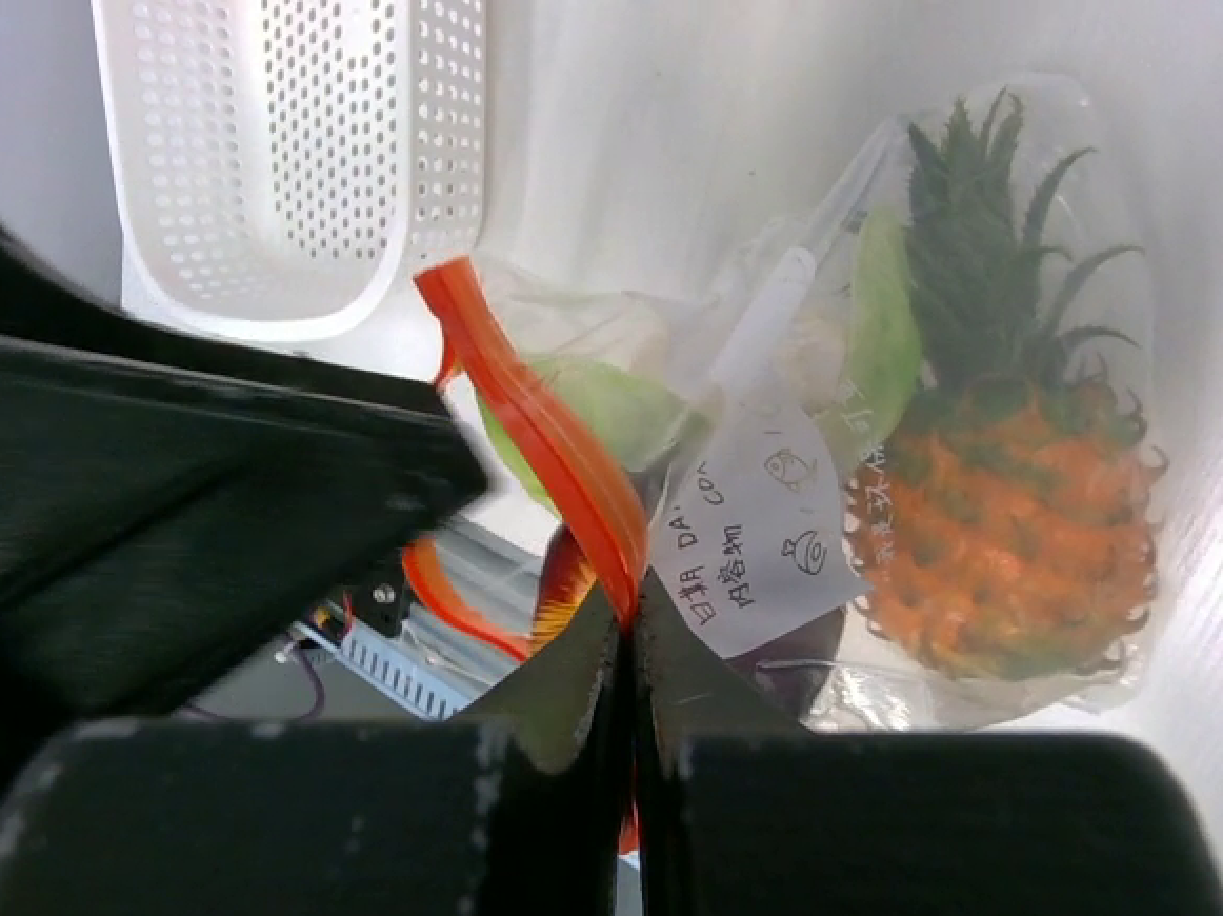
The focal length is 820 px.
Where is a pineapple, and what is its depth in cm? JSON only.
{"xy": [996, 527], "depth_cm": 31.9}
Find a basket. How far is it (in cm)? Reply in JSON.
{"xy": [299, 137], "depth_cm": 47.6}
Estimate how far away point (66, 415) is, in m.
0.110
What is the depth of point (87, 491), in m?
0.112
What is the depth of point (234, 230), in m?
0.489
